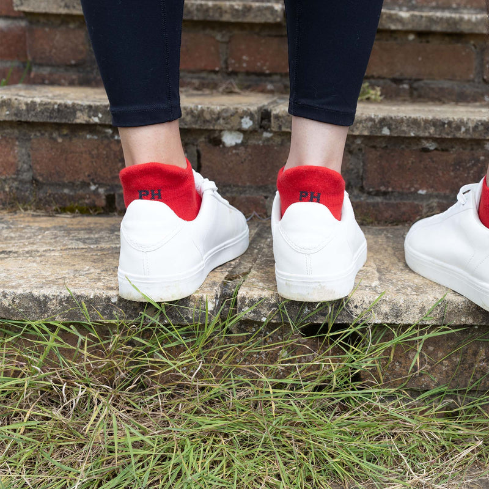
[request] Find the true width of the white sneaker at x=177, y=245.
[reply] Approximately 0.12m
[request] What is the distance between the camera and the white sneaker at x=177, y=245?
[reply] Approximately 0.89m
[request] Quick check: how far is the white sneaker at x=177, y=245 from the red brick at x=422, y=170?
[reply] Approximately 0.50m
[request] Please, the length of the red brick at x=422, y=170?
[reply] Approximately 0.20m
